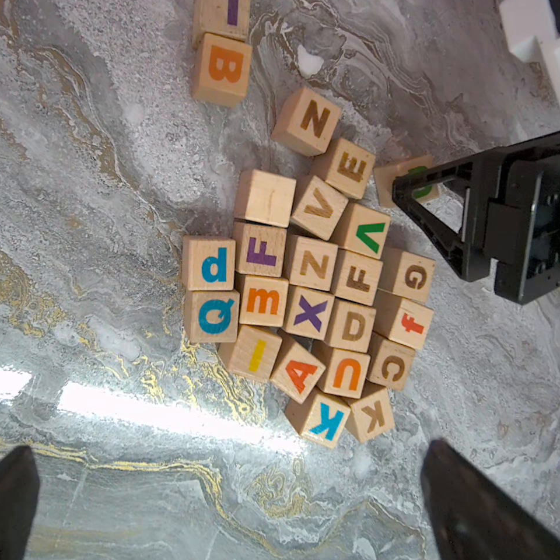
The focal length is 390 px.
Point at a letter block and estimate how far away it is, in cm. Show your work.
Pixel: (343, 165)
Endpoints: (321, 154), (368, 179)
Span in pixels = √((368 − 321)² + (179 − 154)²) = 53 px
Real span ≈ 3.5 cm
Distance from the camera = focal length × real span / span in pixels = 390 × 3.5 / 53 = 25.8 cm
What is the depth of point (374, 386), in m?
0.279
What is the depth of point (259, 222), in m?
0.251
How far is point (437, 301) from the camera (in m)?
0.320
